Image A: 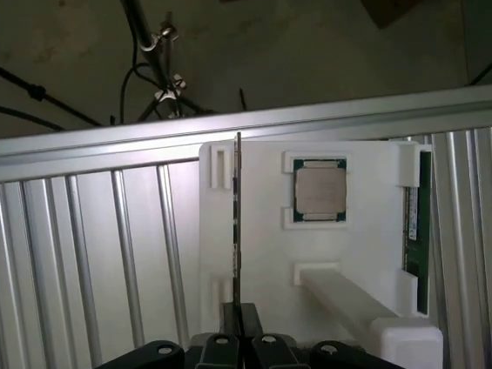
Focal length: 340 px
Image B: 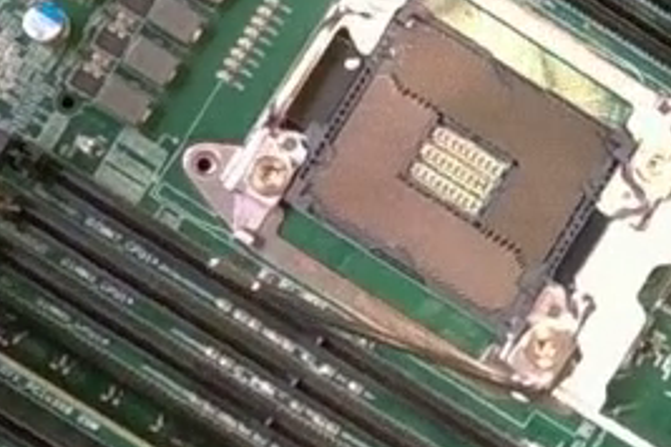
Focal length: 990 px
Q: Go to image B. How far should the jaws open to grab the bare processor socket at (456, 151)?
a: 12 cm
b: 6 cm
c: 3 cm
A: b: 6 cm
